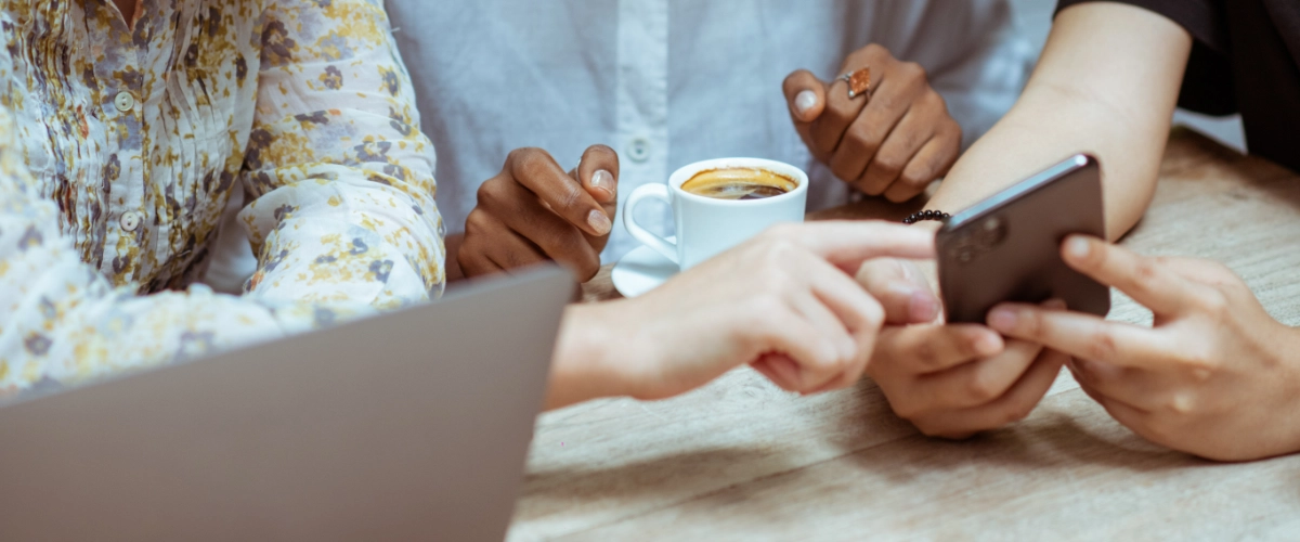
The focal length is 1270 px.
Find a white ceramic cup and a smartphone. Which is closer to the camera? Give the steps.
White ceramic cup: at (714, 213), depth ≈ 73.9 cm
Smartphone: at (1023, 245), depth ≈ 54.9 cm
Compare the depths: 54.9 < 73.9
Closer: smartphone
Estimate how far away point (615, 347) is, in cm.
59.2
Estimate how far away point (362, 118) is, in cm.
86.9
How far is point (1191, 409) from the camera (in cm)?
59.2
